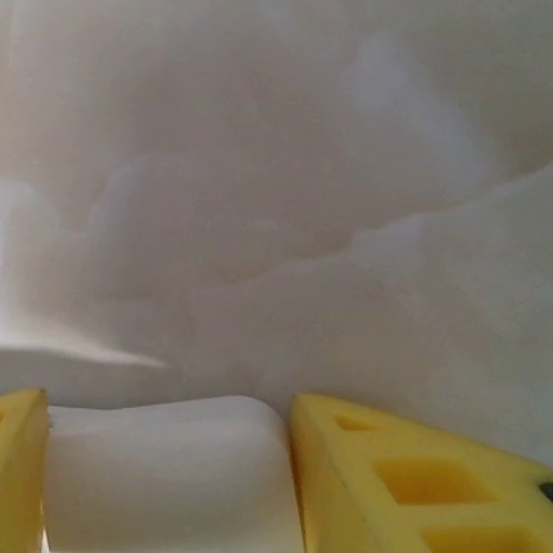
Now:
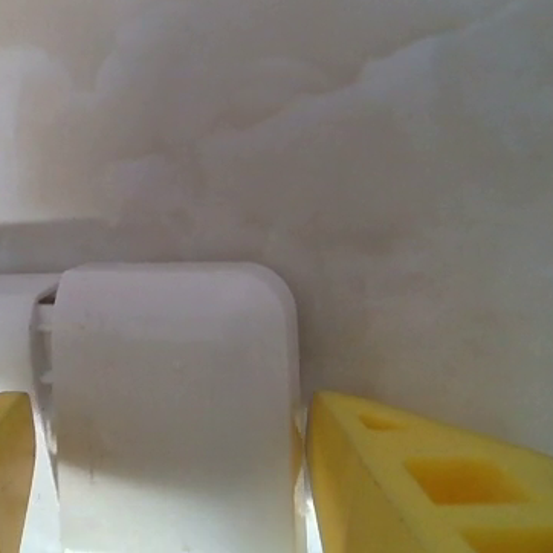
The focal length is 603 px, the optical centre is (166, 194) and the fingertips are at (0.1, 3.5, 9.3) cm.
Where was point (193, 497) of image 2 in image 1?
out of view
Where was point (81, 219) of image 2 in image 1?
[68, 352]
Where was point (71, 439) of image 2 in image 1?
out of view
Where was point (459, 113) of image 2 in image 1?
[446, 288]
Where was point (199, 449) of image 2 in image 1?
out of view
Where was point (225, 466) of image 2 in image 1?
out of view
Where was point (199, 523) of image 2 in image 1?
out of view
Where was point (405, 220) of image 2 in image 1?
[392, 386]
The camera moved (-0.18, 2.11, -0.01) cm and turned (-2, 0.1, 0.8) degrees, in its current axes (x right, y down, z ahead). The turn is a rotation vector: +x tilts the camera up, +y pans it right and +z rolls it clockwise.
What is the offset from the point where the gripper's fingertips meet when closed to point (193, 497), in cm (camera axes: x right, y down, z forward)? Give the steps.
Same point in image 1: out of view, so can't triangulate
Depth: about 9.0 cm
Right of the camera = (x - centre x) * depth / focal length = (193 - 166) * 9.0 / 603 = 0.4 cm
Down from the camera = (y - centre y) * depth / focal length = (497 - 194) * 9.0 / 603 = 4.5 cm
From the fingertips = (right, down, depth) - fingertips = (0.4, 4.5, 9.0) - (0.1, 3.5, 9.3) = (0.3, 1.0, -0.3) cm
Between the fingers? yes
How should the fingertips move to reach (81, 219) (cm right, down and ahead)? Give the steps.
Same point in image 1: (68, 352)
Lens distortion: small
Without the rotation = (68, 352) rotated by (2, -0.1, -0.8) degrees = (70, 331)
Shift in y = 331 - 219 = 112 px
Pixels from centre = 331 - 194 = 137 px
Depth = (focal length * move down - pixels from centre * move ahead) / shift = (603 * 2.11 - 137 * (-0.01)) / 112 = (1272.33 - (-1.37)) / 112 = 1273.7 / 112 = 11.4 cm
Right of the camera = (x - centre x) * depth / focal length = (81 - 166) * 11.4 / 603 = -1.6 cm
Down from the camera = (y - centre y) * depth / focal length = (219 - 194) * 11.4 / 603 = 0.5 cm
From the fingertips = (right, down, depth) - fingertips = (-1.6, 0.5, 11.4) - (0.1, 3.5, 9.3) = (-1.7, -3.0, 2.1) cm
Between the fingers? no
